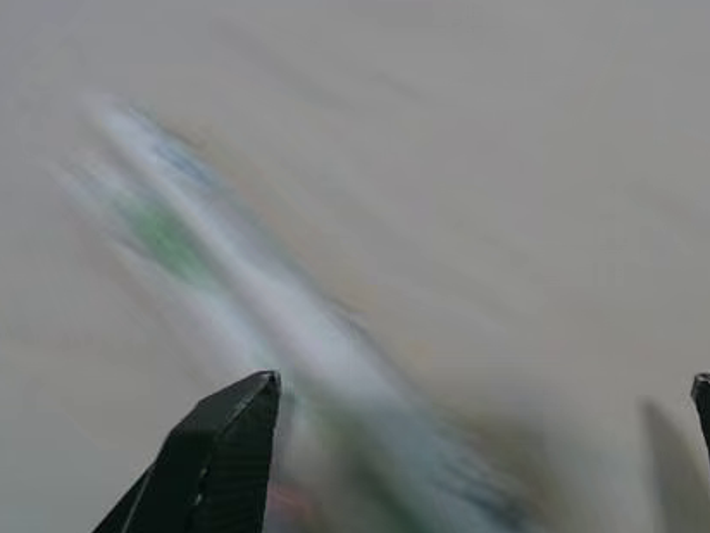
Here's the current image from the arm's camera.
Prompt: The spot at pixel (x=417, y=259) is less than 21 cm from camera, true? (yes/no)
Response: yes

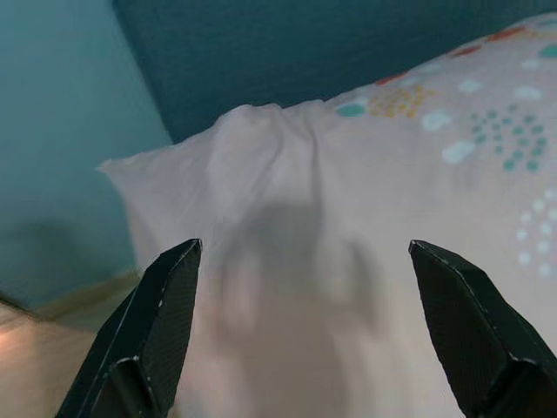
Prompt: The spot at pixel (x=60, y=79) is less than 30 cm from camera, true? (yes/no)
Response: no

